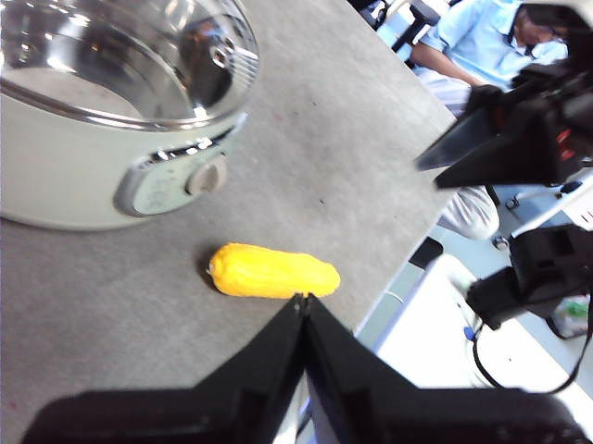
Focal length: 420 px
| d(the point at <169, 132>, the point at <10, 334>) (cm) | 17 |
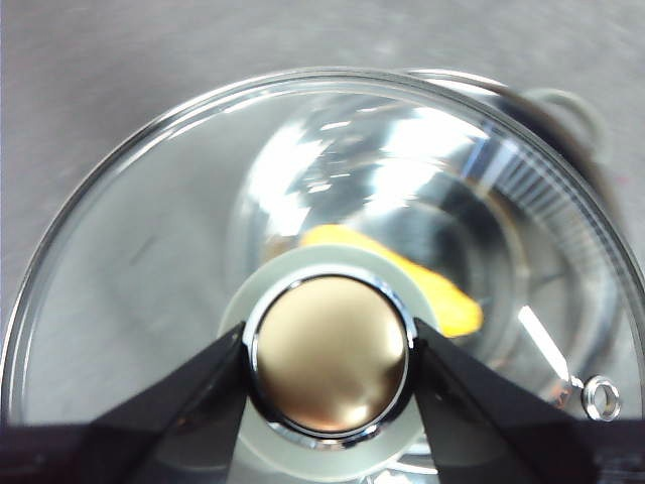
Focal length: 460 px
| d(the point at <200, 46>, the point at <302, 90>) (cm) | 31 |
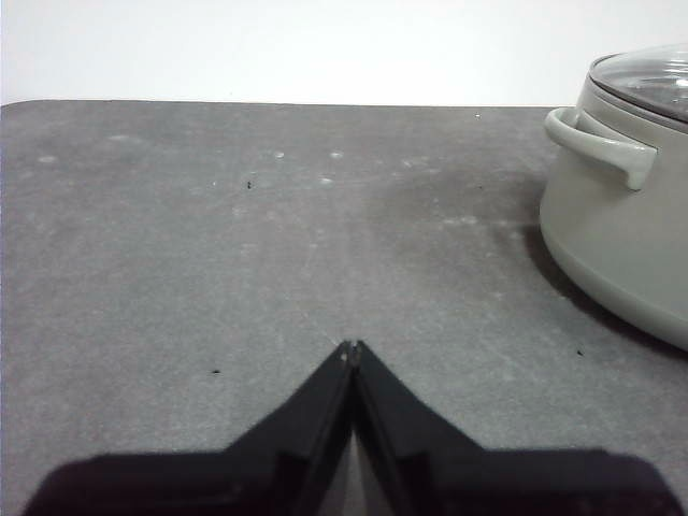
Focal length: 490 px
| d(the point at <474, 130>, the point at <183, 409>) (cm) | 53 |
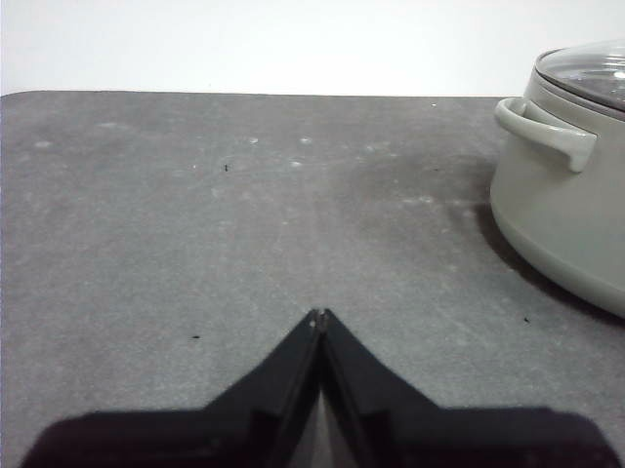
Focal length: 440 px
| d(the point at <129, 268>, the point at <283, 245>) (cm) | 12 |
